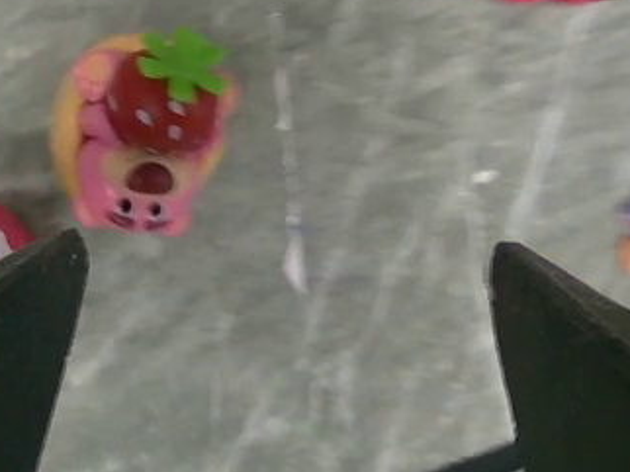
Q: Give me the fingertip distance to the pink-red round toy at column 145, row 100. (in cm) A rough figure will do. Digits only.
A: 8
